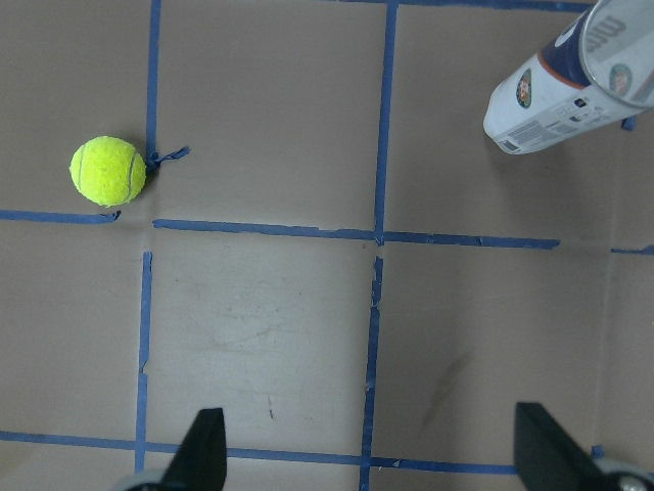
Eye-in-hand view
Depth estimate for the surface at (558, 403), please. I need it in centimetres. approx. 49.2 centimeters
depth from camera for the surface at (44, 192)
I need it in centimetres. approx. 49.3 centimeters
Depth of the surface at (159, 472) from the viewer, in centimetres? approx. 50.8 centimeters
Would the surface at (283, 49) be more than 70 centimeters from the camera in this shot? no
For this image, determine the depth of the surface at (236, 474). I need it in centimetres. approx. 50.5 centimeters
